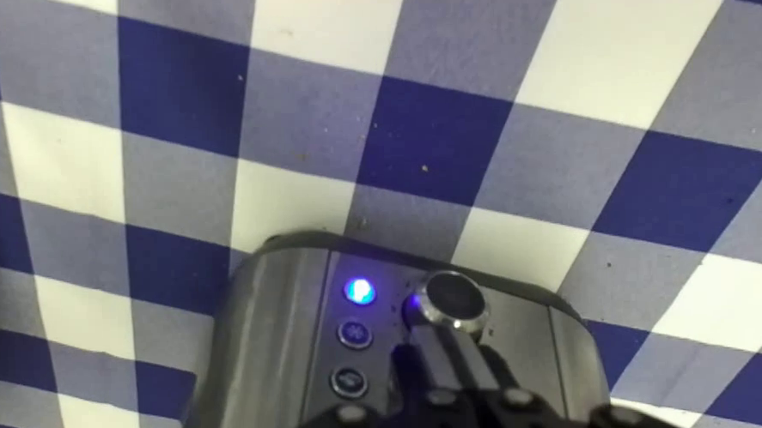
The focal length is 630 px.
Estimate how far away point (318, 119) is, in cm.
21.9
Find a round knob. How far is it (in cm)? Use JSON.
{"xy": [446, 299], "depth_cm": 20.1}
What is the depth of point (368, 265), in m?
0.220
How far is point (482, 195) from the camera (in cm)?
23.0
